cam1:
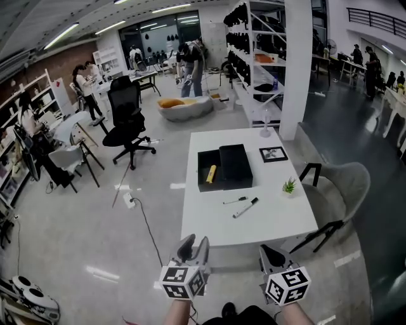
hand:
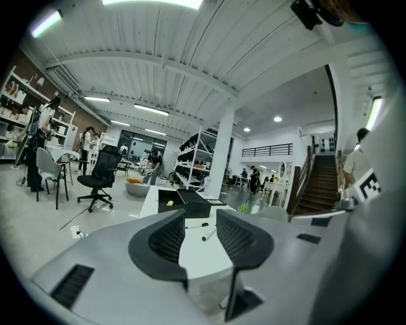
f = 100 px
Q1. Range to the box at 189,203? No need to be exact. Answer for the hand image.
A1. 0.4m

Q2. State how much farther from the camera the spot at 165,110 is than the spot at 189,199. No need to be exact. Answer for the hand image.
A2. 2.7m

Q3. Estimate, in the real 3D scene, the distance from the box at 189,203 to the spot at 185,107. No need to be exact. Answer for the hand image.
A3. 3.4m

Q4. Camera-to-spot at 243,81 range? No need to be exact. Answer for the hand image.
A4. 1.6m

